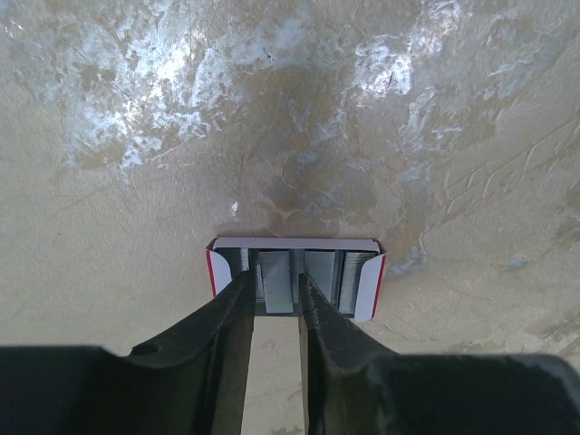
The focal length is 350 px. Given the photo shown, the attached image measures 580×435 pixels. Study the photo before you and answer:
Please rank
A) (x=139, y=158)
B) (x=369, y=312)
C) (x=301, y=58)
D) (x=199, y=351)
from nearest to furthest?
(x=199, y=351), (x=301, y=58), (x=139, y=158), (x=369, y=312)

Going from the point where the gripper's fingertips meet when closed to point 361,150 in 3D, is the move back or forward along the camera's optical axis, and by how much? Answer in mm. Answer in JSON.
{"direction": "back", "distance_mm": 21}

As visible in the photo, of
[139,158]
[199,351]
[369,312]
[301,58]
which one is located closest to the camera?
[199,351]

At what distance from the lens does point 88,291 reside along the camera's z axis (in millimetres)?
170

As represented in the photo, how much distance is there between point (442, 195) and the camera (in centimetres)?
13.7

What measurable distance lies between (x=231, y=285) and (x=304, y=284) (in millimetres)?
26

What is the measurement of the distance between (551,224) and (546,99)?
54 mm

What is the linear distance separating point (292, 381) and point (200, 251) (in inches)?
4.06

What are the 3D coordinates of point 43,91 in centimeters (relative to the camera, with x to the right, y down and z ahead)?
(-8.6, -4.4, 11.9)

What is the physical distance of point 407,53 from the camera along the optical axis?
0.360 feet

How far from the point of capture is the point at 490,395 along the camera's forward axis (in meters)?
0.03

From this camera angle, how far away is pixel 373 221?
14.4cm

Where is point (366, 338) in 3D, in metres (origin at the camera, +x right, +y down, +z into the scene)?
(0.016, 0.027, 0.081)

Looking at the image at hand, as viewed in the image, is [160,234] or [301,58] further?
[160,234]

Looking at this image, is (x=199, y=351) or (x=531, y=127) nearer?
(x=199, y=351)

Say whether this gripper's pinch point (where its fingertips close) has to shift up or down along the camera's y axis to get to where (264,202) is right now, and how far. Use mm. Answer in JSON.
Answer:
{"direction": "up", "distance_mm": 31}

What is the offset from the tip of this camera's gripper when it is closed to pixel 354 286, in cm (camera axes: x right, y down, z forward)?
(3.3, 0.4, 0.3)

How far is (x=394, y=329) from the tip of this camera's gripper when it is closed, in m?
0.07

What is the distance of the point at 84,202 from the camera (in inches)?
5.61

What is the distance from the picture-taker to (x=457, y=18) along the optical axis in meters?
0.10

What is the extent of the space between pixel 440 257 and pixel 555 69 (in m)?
0.08

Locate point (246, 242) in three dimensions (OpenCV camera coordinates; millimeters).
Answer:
(-20, 9, 146)

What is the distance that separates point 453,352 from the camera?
0.19 m

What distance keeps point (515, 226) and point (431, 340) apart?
0.07 meters

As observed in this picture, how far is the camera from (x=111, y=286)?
0.17 metres

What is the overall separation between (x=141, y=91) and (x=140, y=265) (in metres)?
0.08
